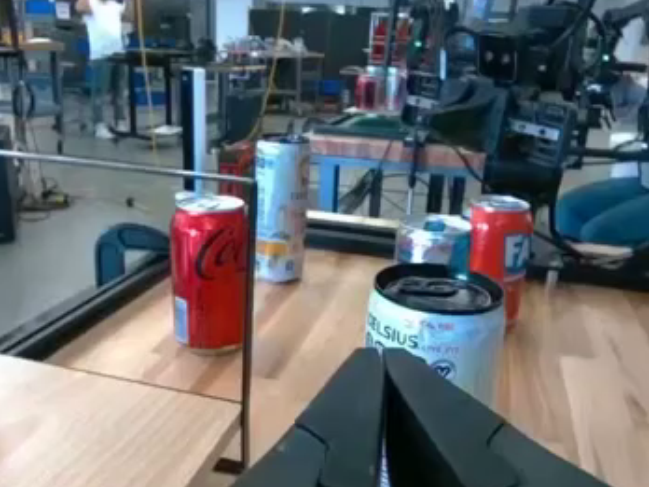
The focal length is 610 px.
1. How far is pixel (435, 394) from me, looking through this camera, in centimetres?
8
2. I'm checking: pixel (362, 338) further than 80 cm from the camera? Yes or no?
No.
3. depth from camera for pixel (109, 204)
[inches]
165
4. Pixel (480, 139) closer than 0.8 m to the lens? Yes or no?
Yes.
